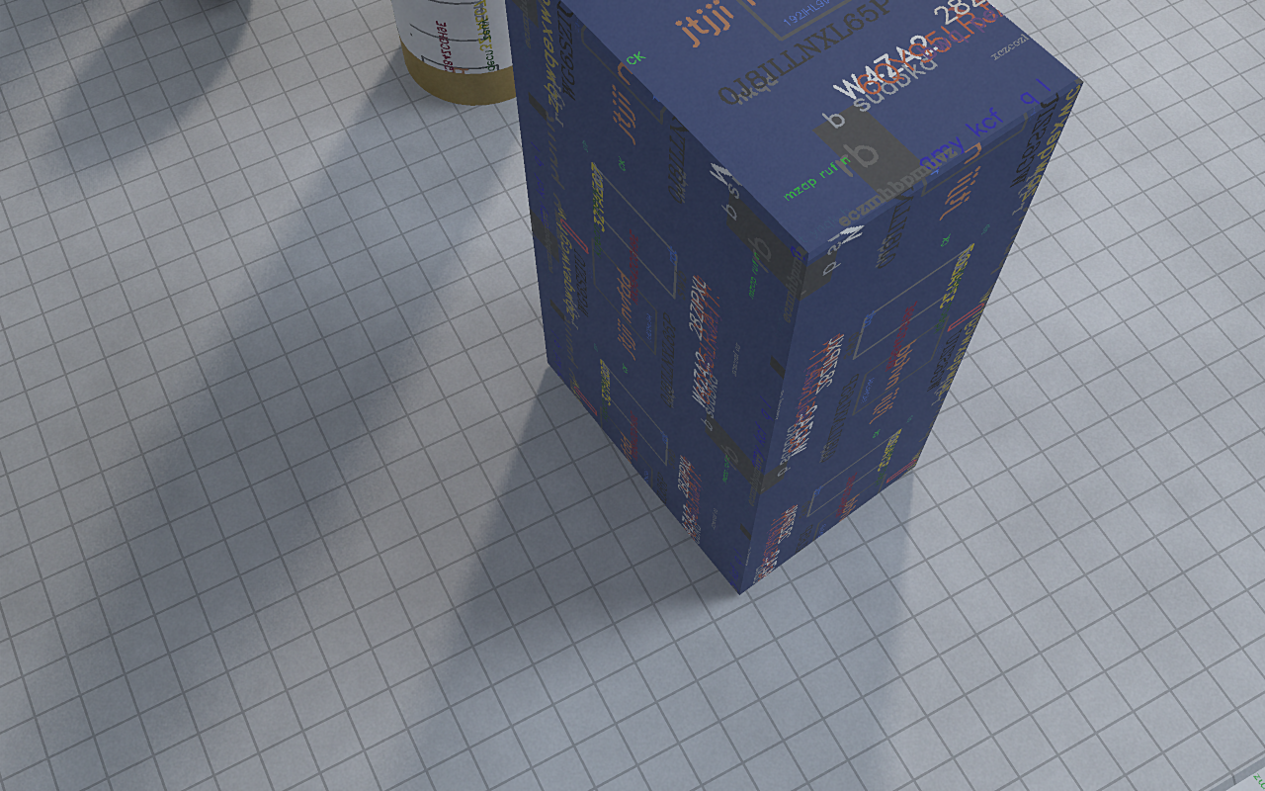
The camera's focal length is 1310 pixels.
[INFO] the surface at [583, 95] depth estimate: 24.9 cm.
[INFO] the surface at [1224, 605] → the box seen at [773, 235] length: 20.4 cm.
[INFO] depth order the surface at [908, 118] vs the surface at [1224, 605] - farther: The surface at [1224, 605].
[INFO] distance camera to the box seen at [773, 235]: 21.4 cm.
